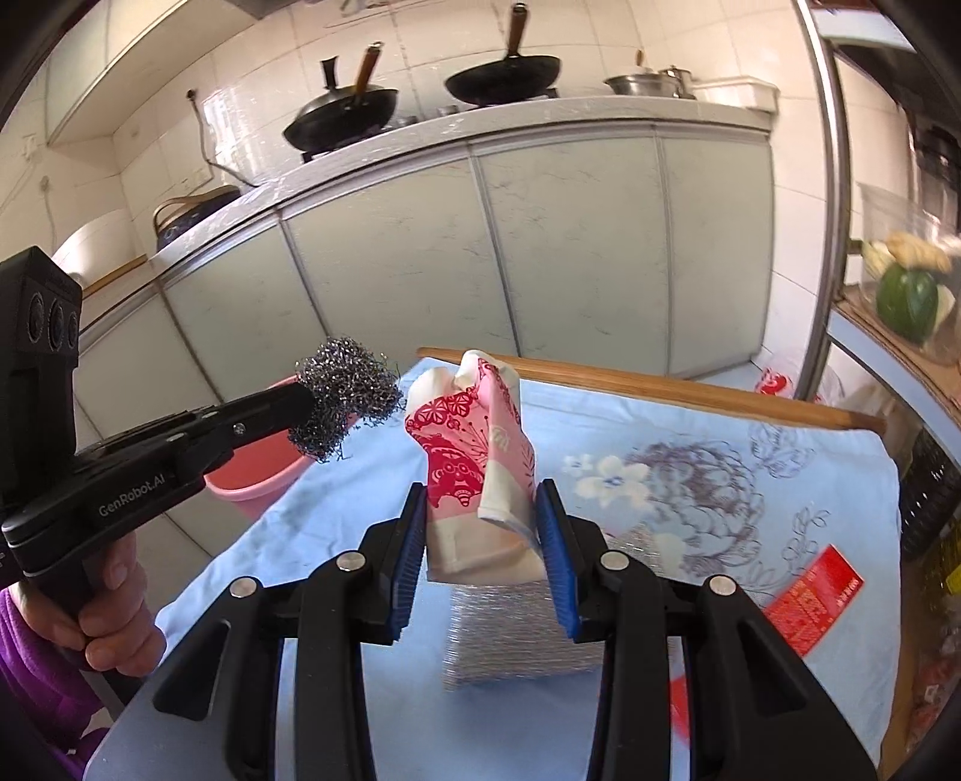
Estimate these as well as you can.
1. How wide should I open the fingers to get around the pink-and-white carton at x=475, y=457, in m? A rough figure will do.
0.04 m
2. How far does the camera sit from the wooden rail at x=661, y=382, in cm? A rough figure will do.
31 cm
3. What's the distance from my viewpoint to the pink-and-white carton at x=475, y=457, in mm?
124 mm
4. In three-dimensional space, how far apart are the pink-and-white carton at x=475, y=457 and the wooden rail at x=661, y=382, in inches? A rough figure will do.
10 in
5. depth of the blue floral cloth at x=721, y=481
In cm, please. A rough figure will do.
22 cm
